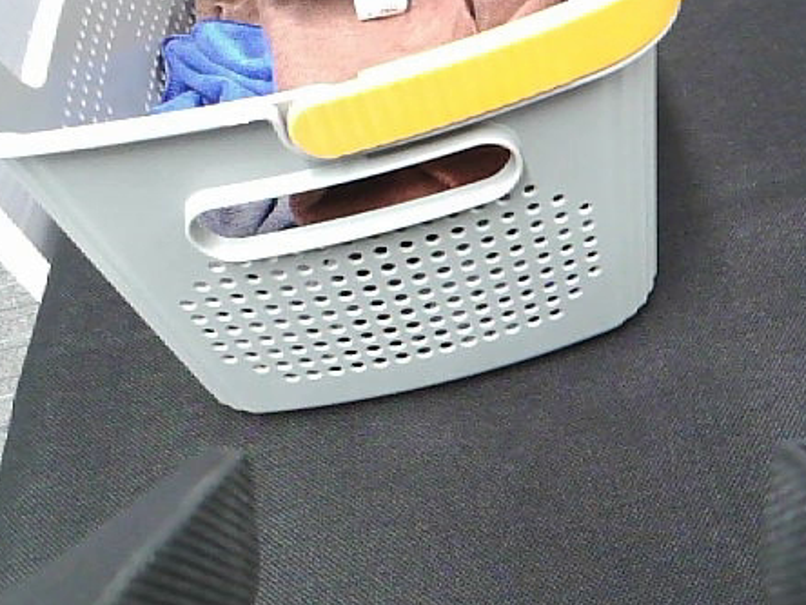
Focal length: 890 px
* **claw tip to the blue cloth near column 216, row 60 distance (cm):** 43
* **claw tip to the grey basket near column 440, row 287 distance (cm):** 26
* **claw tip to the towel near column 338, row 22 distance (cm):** 41
